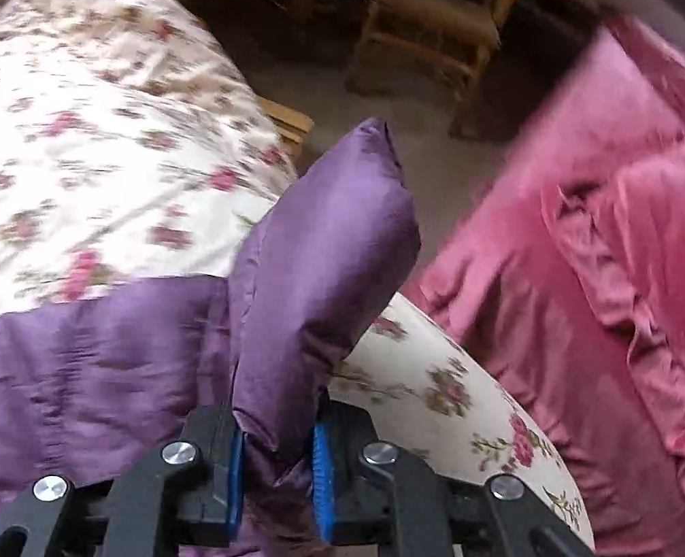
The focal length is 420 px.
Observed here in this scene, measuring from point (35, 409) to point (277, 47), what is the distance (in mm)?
1385

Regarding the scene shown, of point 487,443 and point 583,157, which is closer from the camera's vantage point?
point 487,443

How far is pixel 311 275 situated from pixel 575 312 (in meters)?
0.388

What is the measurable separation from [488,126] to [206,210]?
51.87 inches

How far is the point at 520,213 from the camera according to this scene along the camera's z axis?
43.0cm

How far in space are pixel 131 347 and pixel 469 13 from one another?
127.5cm

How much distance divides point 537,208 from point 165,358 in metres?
0.411

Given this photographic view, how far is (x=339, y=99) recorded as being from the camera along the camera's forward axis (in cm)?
116.0

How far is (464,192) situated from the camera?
1098 millimetres

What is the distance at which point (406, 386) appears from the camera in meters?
0.196

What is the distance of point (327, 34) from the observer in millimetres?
1245

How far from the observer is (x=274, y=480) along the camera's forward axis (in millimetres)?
85

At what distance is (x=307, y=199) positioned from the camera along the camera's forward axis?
9.5 cm

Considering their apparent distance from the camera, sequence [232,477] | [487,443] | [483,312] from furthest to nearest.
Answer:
[483,312] > [487,443] > [232,477]

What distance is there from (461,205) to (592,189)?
630 millimetres

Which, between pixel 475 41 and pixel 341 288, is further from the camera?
pixel 475 41

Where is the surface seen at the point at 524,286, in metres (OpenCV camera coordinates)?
(0.186, 0.009, 0.395)

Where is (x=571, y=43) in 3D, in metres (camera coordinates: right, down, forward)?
(1.106, -1.045, 1.484)

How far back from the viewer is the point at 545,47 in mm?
1525

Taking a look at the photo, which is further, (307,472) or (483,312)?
(483,312)

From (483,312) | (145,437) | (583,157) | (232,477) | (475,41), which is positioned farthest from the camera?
(475,41)

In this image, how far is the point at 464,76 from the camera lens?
43.56 inches

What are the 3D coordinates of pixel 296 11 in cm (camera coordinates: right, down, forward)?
(-10.7, -79.6, 105.7)
